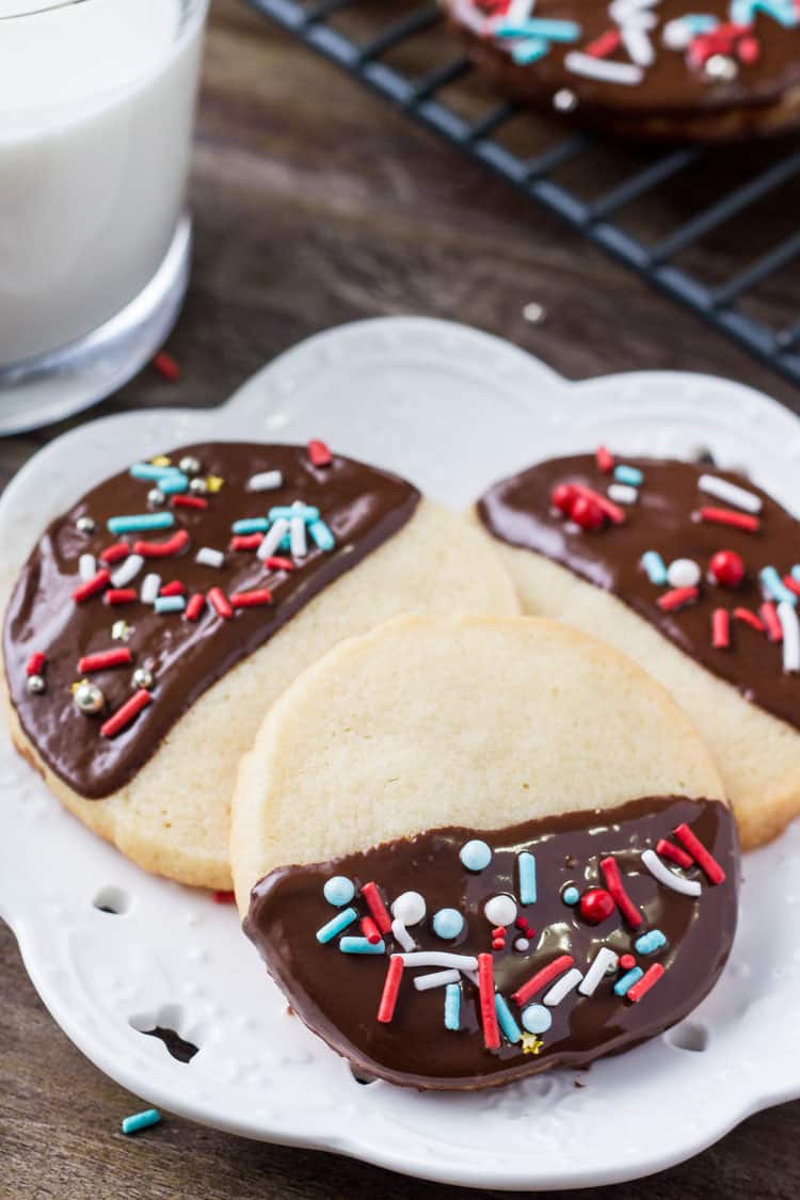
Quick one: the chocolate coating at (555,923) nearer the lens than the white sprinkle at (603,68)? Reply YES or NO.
YES.
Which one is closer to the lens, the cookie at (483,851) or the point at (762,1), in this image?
The cookie at (483,851).
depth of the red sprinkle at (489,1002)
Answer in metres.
0.267 m.
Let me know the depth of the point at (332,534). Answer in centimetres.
30.9 cm.
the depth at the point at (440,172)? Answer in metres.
0.402 m.
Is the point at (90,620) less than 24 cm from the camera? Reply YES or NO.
NO.
